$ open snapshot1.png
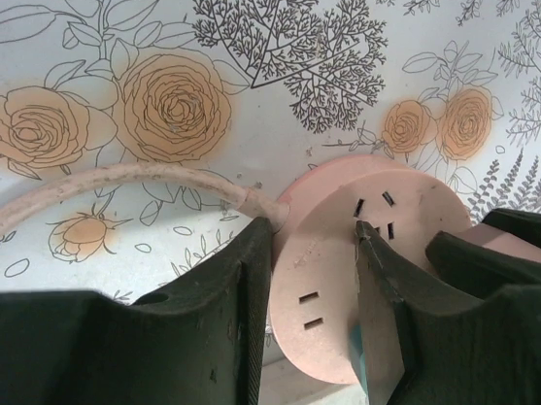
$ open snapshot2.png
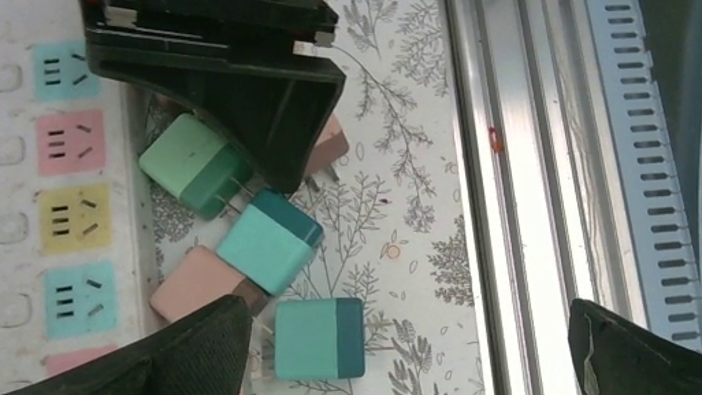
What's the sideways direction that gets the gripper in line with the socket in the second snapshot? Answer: left
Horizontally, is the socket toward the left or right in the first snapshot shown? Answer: right
